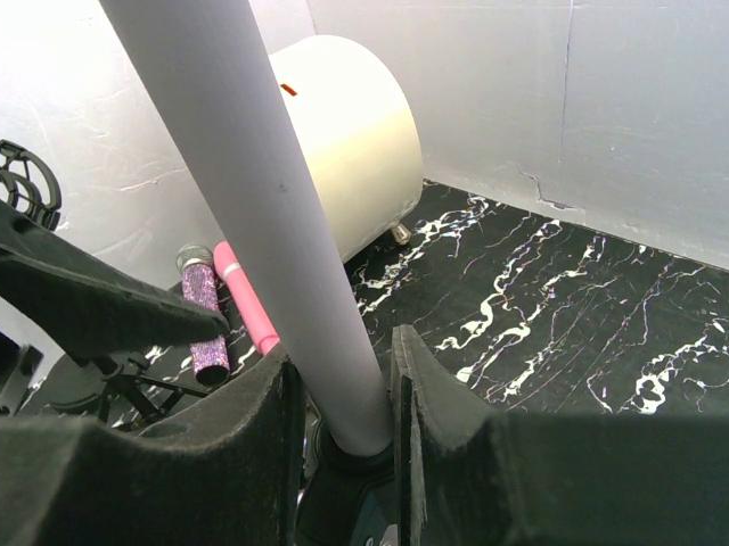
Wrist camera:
Judging by eye, the surface at (625, 333) is 0.461 m from the camera.
The z-distance from the camera to the surface at (489, 266) is 0.574 m.
Taking depth into account, the surface at (33, 289) and the surface at (161, 411) are 0.359 m apart.
Comparing the surface at (275, 129) and the surface at (154, 113), the smaller distance from the camera belongs to the surface at (275, 129).
The camera's distance to the surface at (33, 289) comes out to 0.180 m.
The camera is separated from the surface at (164, 30) by 0.068 m.
